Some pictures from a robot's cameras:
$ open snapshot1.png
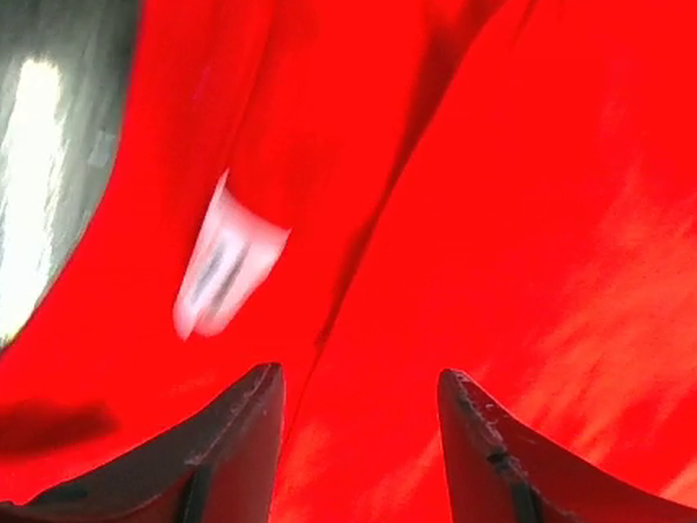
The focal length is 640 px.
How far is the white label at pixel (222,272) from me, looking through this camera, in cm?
13.4
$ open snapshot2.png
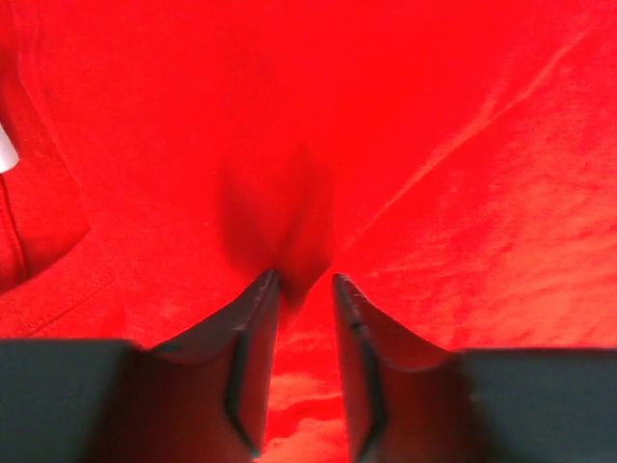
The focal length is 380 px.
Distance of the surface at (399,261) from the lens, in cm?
16.5
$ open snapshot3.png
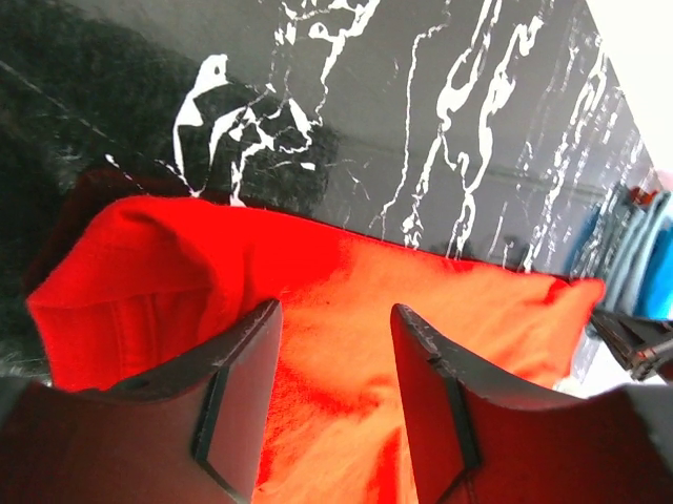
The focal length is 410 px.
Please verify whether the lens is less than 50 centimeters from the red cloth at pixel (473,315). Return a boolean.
True
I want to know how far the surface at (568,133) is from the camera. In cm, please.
30.1
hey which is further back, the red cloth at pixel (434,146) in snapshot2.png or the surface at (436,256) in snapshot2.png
surface at (436,256) in snapshot2.png
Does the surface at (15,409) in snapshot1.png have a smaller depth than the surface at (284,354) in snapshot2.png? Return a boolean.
True
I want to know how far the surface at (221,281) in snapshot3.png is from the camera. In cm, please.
12.2
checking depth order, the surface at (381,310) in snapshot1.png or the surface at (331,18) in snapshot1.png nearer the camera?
surface at (331,18) in snapshot1.png
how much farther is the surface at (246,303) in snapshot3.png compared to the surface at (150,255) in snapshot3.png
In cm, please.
2.8
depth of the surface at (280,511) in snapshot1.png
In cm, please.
19.4
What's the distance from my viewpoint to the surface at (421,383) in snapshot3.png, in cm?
9.2
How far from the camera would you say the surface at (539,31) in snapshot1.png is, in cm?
15.7
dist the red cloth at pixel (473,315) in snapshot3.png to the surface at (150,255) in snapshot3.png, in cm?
21.7
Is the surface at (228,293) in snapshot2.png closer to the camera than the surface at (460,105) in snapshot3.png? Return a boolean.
True
